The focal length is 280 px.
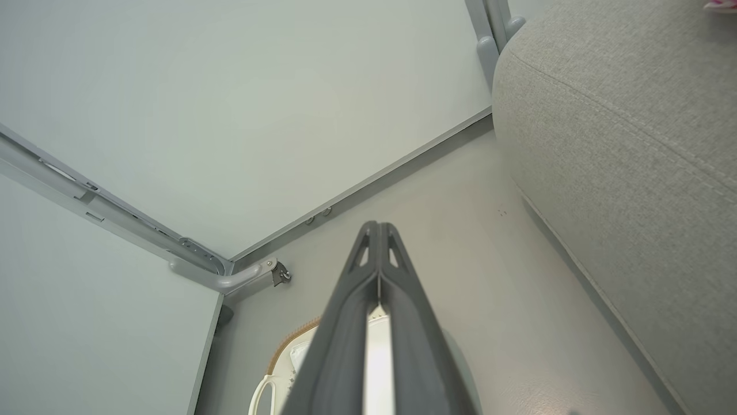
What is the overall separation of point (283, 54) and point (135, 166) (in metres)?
0.466

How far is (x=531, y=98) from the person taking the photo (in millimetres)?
302

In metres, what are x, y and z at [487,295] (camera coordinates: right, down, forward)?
(0.213, 0.158, 0.500)

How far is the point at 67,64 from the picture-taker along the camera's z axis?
51.3 centimetres

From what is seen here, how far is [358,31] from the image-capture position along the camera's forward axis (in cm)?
55.0

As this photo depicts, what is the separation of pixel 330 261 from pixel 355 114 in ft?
1.293

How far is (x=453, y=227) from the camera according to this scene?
0.625 m

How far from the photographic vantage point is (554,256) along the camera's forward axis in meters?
0.476

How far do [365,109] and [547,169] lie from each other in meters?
0.446

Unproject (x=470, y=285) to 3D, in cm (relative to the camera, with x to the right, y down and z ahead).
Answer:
(19.1, 14.8, 52.8)

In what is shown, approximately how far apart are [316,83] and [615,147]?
542 mm

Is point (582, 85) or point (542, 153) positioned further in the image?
point (542, 153)

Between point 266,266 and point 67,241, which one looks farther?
point 266,266

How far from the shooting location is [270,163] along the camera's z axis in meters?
0.721

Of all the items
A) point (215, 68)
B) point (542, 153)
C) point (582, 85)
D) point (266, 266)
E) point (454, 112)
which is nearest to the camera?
point (582, 85)

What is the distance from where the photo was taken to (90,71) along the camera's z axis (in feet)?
1.731

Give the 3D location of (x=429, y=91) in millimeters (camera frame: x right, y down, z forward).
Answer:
(141, -261, 644)

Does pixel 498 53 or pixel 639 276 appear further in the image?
pixel 498 53

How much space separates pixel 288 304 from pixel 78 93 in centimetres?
66.3

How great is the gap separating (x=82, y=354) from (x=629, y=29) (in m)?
0.913

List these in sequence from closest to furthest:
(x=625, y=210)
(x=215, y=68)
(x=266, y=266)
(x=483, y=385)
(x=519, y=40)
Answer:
(x=625, y=210)
(x=519, y=40)
(x=483, y=385)
(x=215, y=68)
(x=266, y=266)

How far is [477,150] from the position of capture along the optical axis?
726 mm

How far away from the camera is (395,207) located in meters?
0.768
